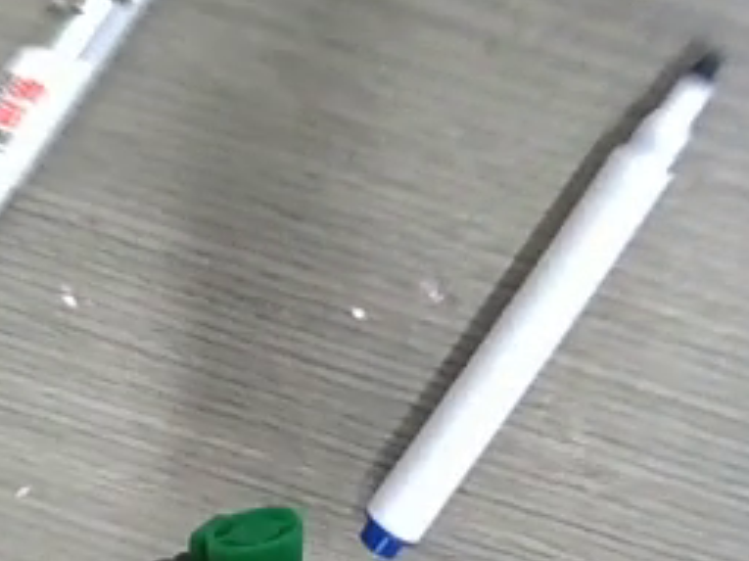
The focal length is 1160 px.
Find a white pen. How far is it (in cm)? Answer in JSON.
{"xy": [550, 303], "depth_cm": 16.8}
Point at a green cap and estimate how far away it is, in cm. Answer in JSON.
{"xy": [251, 556], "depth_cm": 13.2}
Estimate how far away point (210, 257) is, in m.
0.17
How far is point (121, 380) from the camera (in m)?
0.18
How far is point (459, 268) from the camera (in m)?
0.17
